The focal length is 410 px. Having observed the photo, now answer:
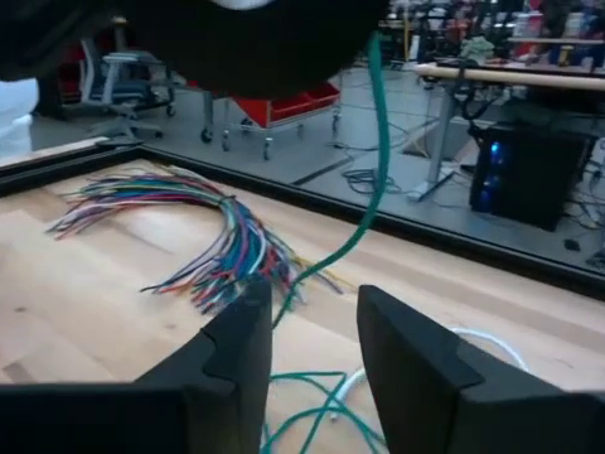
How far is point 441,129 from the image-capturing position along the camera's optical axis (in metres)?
2.65

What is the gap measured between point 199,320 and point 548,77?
83.60 inches

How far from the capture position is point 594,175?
2420mm

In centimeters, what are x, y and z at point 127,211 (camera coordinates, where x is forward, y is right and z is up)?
(50.3, -22.1, 2.0)

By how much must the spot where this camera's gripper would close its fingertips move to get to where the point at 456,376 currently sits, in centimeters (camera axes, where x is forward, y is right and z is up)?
(-4.8, 1.9, -0.3)

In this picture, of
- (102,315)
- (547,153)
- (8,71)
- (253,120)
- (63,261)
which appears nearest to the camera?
(8,71)

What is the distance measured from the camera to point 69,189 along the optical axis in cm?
55.7

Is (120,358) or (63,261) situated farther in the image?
(63,261)

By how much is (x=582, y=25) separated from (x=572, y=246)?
106.6 cm

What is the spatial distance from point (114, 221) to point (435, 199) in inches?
92.35

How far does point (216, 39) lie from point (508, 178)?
250.4 cm

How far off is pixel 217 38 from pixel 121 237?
0.39 meters

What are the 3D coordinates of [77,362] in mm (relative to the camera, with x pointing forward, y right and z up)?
(279, -160, -96)

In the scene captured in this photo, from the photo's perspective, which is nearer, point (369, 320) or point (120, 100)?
point (369, 320)

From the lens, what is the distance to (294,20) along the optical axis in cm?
9.1

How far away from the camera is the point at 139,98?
135.61 inches

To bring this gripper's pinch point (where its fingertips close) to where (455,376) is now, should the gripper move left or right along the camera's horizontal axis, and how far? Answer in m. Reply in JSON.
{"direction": "right", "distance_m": 0.019}

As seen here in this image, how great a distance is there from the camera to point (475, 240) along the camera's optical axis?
17.11 inches

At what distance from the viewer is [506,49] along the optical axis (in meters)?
2.17

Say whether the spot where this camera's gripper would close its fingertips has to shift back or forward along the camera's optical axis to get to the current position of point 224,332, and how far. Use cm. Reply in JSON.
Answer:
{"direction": "back", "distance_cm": 3.7}

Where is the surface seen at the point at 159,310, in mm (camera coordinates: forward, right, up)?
(334, -120, -70)

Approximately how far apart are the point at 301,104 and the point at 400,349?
345.5cm

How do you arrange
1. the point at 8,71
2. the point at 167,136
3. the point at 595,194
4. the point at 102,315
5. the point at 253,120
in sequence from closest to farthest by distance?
1. the point at 8,71
2. the point at 102,315
3. the point at 595,194
4. the point at 253,120
5. the point at 167,136

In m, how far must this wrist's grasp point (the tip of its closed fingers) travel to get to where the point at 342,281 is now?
0.28

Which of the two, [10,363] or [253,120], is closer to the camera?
[10,363]

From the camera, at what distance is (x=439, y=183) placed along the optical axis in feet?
9.21

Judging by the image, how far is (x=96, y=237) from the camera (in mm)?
438
